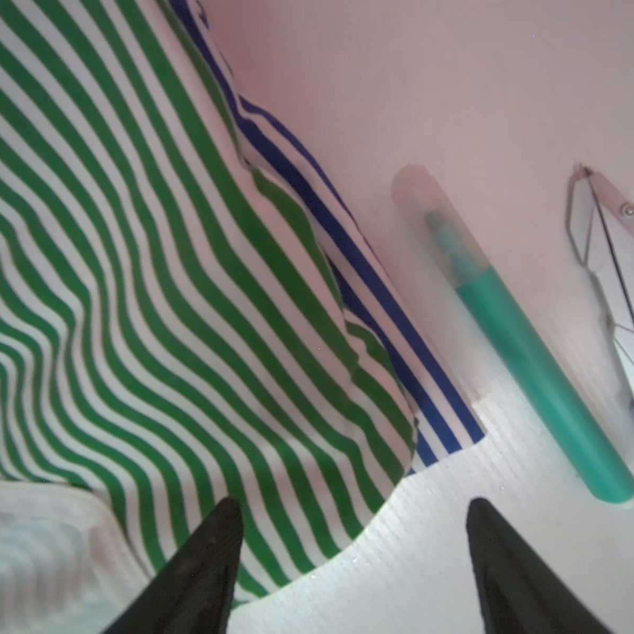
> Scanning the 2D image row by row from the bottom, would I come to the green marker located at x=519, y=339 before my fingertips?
No
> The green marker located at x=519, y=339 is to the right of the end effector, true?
Yes
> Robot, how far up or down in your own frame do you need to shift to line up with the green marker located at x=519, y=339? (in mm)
Up: 25 mm
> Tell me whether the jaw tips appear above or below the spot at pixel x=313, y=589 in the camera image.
Above
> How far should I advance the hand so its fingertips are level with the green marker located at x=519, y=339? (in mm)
Around 47 mm
